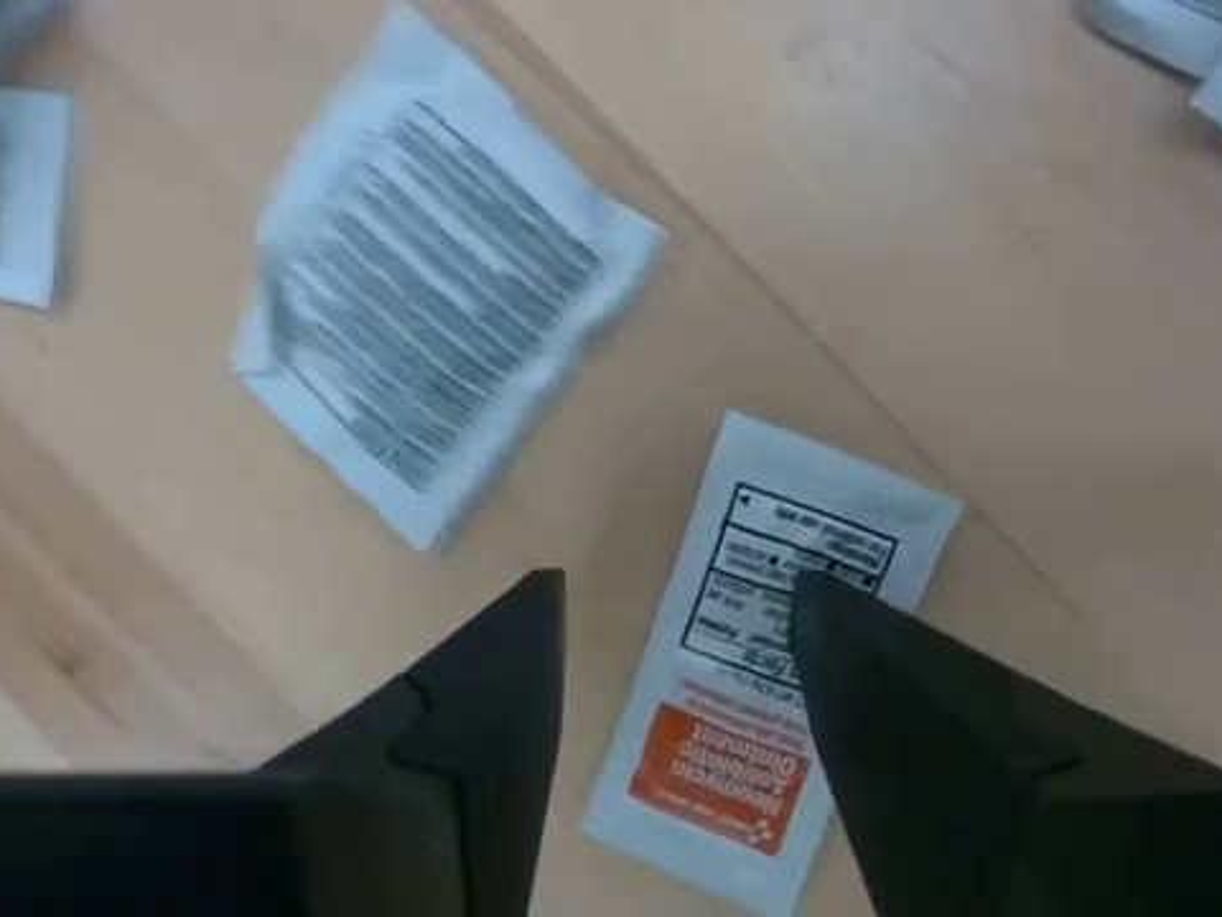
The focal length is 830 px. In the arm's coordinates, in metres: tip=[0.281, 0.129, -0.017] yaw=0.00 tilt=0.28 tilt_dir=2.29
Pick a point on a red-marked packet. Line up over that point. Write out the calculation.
Red-marked packet: pixel (714, 806)
Where the gripper would land: (683, 602)
Offset right in the picture ~ 0.005 m
Offset up in the picture ~ -0.025 m
Picture right, in the arm's axes = (cos(yaw), sin(yaw)) = (cos(0.00), sin(0.00)) = (1.000, 0.000)
Picture up, in the arm's axes = (-sin(yaw), cos(yaw)) = (0.000, 1.000)
Move = offset right * picture right + offset up * picture up = 0.005 * (1.000, 0.000) + (-0.025) * (0.000, 1.000) = (0.005, -0.025) m
New position = tip + move = (0.281, 0.129) + (0.005, -0.025) = (0.286, 0.104) m
Length of the move = sqrt(0.005**2 + (-0.025)**2) = 0.025 m
Lined up already (within 0.02 m)? 0.025 >= 0.02, so no
